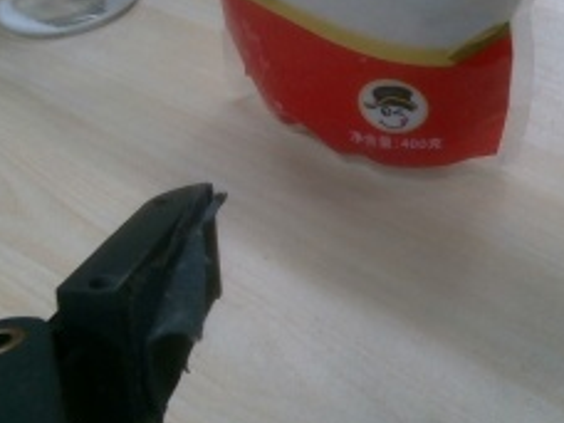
Q: Which is the more faraway one, point x=43, y=115 or point x=414, y=196?
A: point x=43, y=115
Q: How distant is point x=505, y=13 from point x=298, y=246, in millimeters?
A: 99
Q: Checking: how far is point x=298, y=246 from my camera right now, in millimeters?
A: 186
Q: From the camera's point of view, which is nearer: point x=505, y=13 or point x=241, y=369?
A: point x=505, y=13
